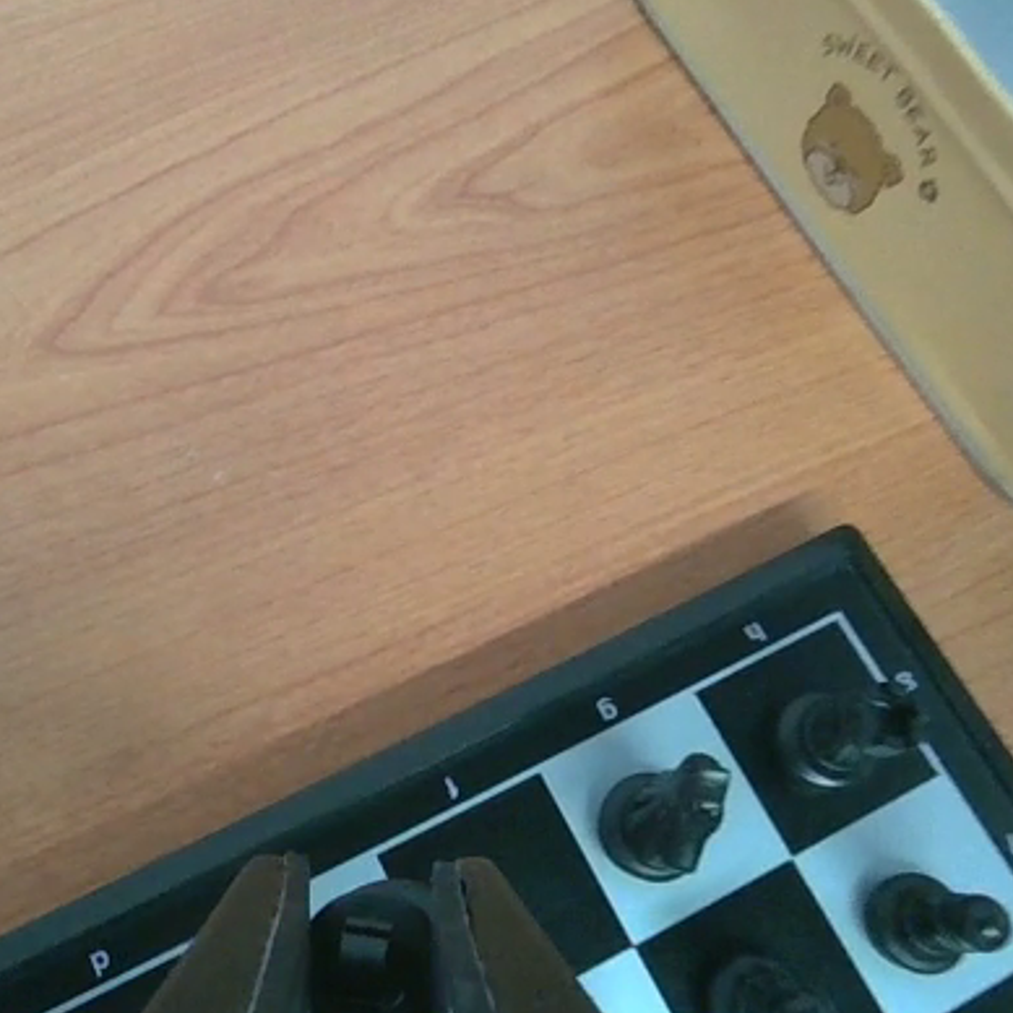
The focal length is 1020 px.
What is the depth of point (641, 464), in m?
0.214
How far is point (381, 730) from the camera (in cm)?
19.4
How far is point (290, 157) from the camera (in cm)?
23.9
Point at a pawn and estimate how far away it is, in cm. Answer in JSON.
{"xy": [925, 928], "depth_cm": 16.0}
